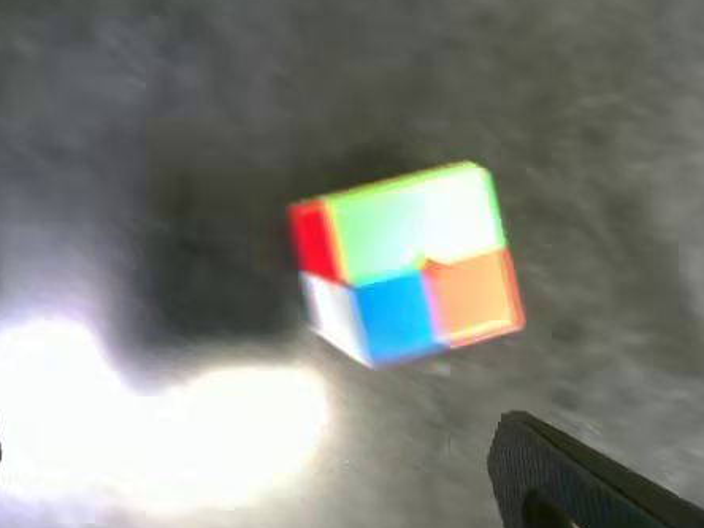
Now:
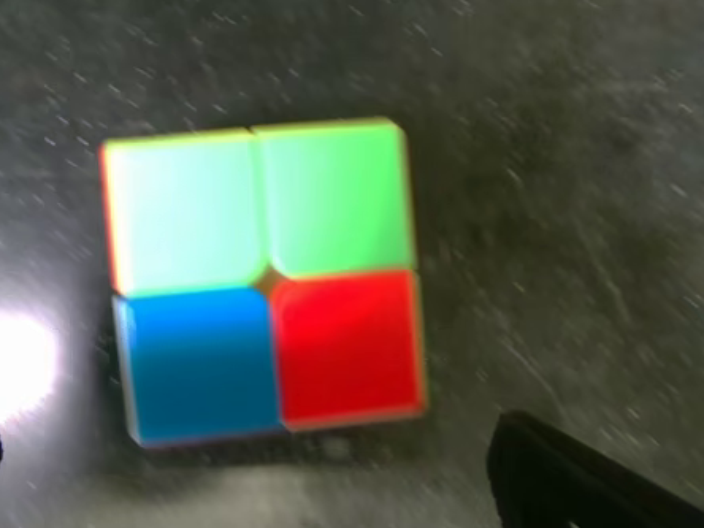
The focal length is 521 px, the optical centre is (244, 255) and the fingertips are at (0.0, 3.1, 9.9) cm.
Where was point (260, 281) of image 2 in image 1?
[421, 265]
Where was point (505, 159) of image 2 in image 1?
[527, 162]
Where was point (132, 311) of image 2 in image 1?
[355, 294]
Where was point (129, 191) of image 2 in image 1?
[348, 226]
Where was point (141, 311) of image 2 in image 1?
[364, 293]
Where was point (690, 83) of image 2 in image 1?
[642, 91]
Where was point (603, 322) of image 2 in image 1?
[601, 259]
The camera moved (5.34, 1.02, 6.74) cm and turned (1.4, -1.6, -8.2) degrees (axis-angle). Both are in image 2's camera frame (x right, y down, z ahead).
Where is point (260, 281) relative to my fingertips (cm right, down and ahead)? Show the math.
Match in image 1: (421, 265)
Lens distortion: small
With the camera's turn undone = (421, 265) rotated by (-1.4, 1.6, 8.2) degrees = (433, 304)
Disparity in x = 433 - 260 = 173 px
Pixels from centre = 433 - 244 = 189 px
Depth = (focal length × move right - pixels from centre × move ahead) / disparity = (521 × 5.34 - 189 × 6.74) / 173 = (2782.14 - 1273.86) / 173 = 1508.28 / 173 = 8.7 cm
Right of the camera = (x - centre x) × depth / focal length = (260 - 244) × 8.7 / 521 = 0.3 cm
Down from the camera = (y - centre y) × depth / focal length = (281 - 255) × 8.7 / 521 = 0.4 cm
From the fingertips = (right, down, depth) - fingertips = (0.3, 0.4, 8.7) - (0.0, 3.1, 9.9) = (0.3, -2.7, -1.2) cm
Between the fingers? no
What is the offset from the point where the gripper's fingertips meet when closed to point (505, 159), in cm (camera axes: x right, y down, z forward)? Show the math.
Match in image 1: (527, 162)
Lens distortion: small
With the camera's turn undone = (527, 162) rotated by (-1.4, 1.6, 8.2) degrees = (555, 216)
Disparity in y = 216 - 159 = 57 px
Pixels from centre = 216 - 255 = -39 px
Depth = (focal length × move down - pixels from centre × move ahead) / disparity = (521 × 1.02 - (-39) × 6.74) / 57 = (531.42 - (-262.86)) / 57 = 794.28 / 57 = 13.9 cm
Right of the camera = (x - centre x) × depth / focal length = (505 - 244) × 13.9 / 521 = 7.0 cm
Down from the camera = (y - centre y) × depth / focal length = (159 - 255) × 13.9 / 521 = -2.6 cm
From the fingertips = (right, down, depth) - fingertips = (7.0, -2.6, 13.9) - (0.0, 3.1, 9.9) = (7.0, -5.7, 4.0) cm
Between the fingers? no
